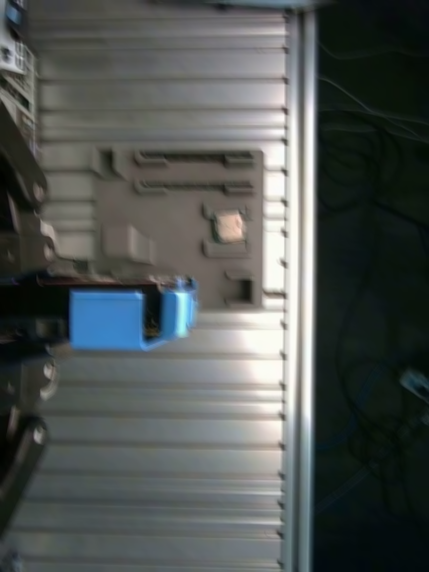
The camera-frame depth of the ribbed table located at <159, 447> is 47 cm.
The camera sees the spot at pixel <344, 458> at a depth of 129 cm.
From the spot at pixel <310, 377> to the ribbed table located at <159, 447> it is 22 cm.
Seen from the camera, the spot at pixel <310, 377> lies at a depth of 46 cm.
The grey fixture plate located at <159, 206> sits 45 cm from the camera.
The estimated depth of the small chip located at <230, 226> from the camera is 44 cm.
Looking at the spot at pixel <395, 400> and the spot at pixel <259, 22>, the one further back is the spot at pixel <395, 400>.
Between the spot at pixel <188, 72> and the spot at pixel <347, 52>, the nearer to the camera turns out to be the spot at pixel <188, 72>.
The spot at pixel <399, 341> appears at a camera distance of 128 cm.
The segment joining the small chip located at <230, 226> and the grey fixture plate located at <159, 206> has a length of 10 cm.
